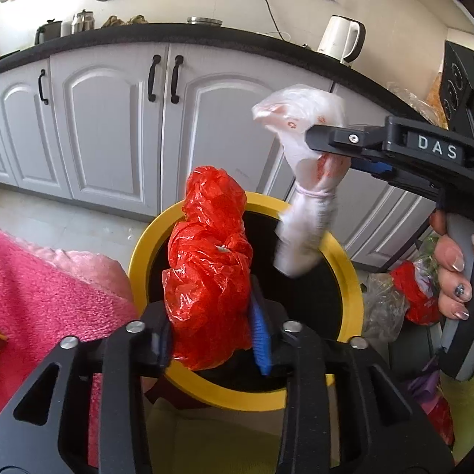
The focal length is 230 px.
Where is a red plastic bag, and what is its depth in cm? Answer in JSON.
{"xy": [207, 285], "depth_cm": 9.3}
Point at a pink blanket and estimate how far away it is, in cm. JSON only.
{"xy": [37, 303], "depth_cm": 11.7}
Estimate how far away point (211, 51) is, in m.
0.38
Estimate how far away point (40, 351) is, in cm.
9.7
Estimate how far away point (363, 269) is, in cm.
85.7
